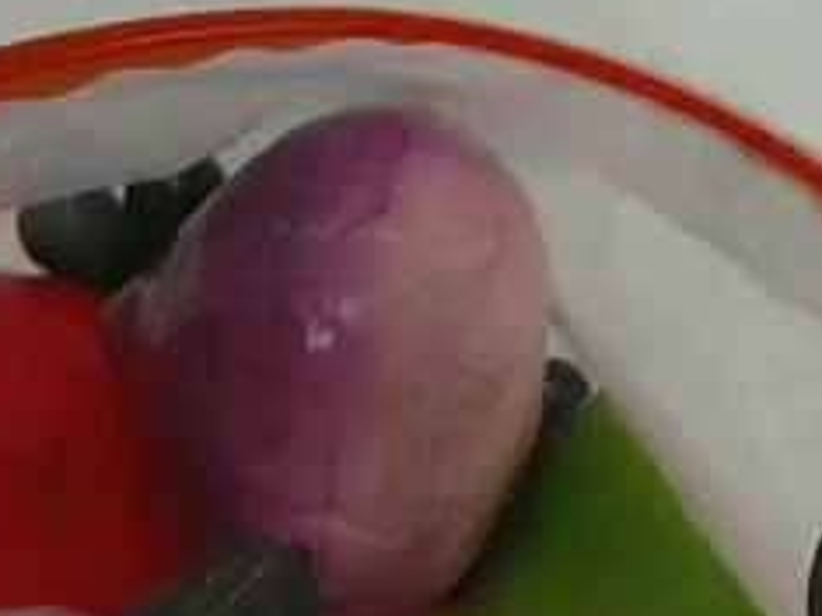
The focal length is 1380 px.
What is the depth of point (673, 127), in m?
0.363
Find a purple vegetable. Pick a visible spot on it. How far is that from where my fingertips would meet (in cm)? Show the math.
Where the fingertips would meet: at (536, 550), depth ≈ 14.9 cm
Purple vegetable: at (334, 344), depth ≈ 17.6 cm
Forward = object depth - fingertip depth = 17.6 - 14.9 = 2.7 cm
Right of the fingertips ≈ -2.6 cm
Down from the fingertips ≈ -2.3 cm
Straight-line distance = √(forward² + right² + down²) = √(2.7² + (-2.6)² + (-2.3)²) = 4.4 cm
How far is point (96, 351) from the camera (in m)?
0.210
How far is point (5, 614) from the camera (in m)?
0.195
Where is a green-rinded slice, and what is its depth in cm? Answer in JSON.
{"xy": [596, 589], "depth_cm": 19.4}
